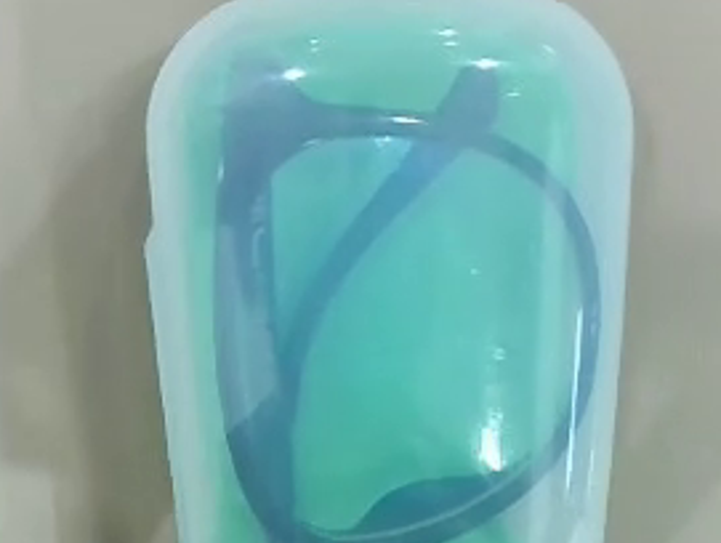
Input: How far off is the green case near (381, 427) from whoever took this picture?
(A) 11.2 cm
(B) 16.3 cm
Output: (A)
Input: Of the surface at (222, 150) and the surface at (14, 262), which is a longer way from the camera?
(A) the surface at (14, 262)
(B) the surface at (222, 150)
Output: (A)
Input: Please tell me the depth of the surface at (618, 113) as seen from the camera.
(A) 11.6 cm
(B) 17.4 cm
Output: (A)
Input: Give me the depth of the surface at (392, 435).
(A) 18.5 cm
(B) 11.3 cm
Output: (B)
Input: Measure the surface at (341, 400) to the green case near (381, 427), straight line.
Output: 0.6 cm.
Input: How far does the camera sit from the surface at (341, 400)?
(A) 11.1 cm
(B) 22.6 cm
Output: (A)
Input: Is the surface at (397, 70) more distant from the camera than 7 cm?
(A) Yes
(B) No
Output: (A)
